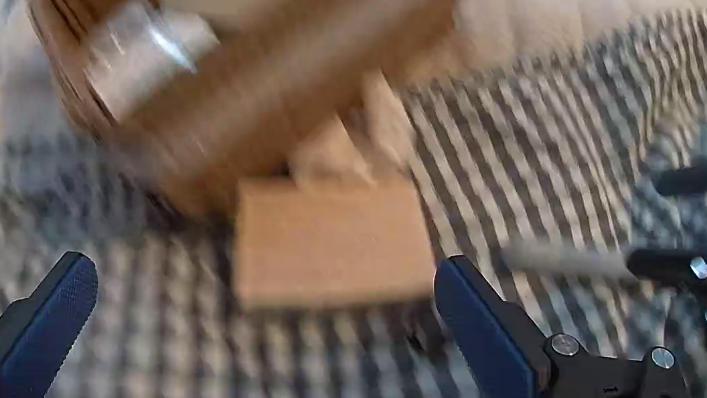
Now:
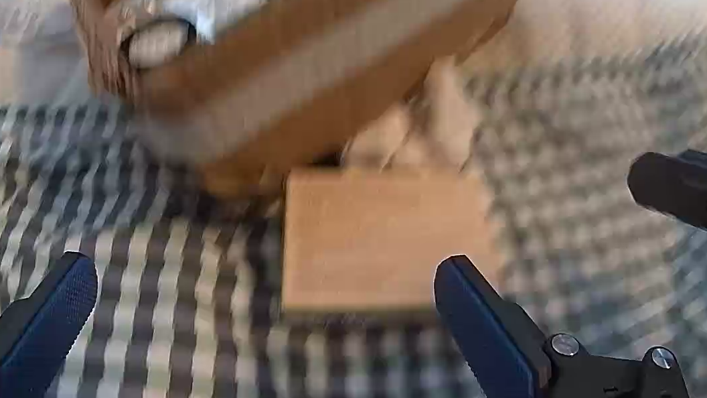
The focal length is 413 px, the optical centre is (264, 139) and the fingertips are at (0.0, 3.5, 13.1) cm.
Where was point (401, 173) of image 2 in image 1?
[343, 178]
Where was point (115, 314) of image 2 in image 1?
[104, 318]
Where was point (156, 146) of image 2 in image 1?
[129, 171]
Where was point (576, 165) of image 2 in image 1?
[515, 159]
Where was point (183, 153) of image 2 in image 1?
[152, 178]
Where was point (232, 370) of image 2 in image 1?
[209, 361]
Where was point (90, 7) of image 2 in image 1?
[60, 50]
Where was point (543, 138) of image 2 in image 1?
[482, 136]
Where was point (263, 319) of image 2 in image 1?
[232, 316]
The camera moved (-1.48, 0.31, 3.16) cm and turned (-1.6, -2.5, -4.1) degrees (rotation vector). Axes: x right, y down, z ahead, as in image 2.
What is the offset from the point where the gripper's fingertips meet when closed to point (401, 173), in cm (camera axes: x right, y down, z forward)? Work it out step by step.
Same point in image 1: (343, 178)
Lens distortion: too large to triangulate
Depth by eye ≈ 20.3 cm
Right of the camera ≈ 7.0 cm
Down from the camera ≈ 1.7 cm
From the fingertips = (right, down, depth) - fingertips = (7.0, 1.7, 20.3) - (0.0, 3.5, 13.1) = (7.0, -1.8, 7.2) cm
Between the fingers? no
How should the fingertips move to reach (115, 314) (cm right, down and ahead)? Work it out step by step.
Same point in image 1: (104, 318)
Lens distortion: too large to triangulate
Depth by eye ≈ 15.9 cm
Right of the camera ≈ -6.5 cm
Down from the camera ≈ 7.6 cm
From the fingertips = (right, down, depth) - fingertips = (-6.5, 7.6, 15.9) - (0.0, 3.5, 13.1) = (-6.5, 4.1, 2.8) cm
Between the fingers? no
